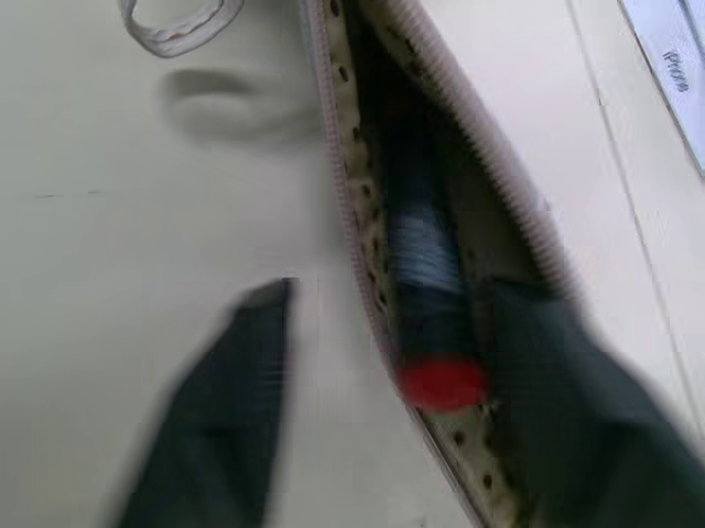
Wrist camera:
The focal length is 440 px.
camera-to-spot at pixel 188,190 distance - 129 millimetres.
lens-to-spot at pixel 219,57 distance - 140 millimetres.
dist the spot at pixel 219,57 to the spot at pixel 123,193 - 55 millimetres.
distance camera to the spot at pixel 207,235 - 127 millimetres.
closer to viewer the spot at pixel 266,160 vs the spot at pixel 123,193 - The spot at pixel 123,193.
camera-to-spot at pixel 190,240 distance - 125 millimetres.
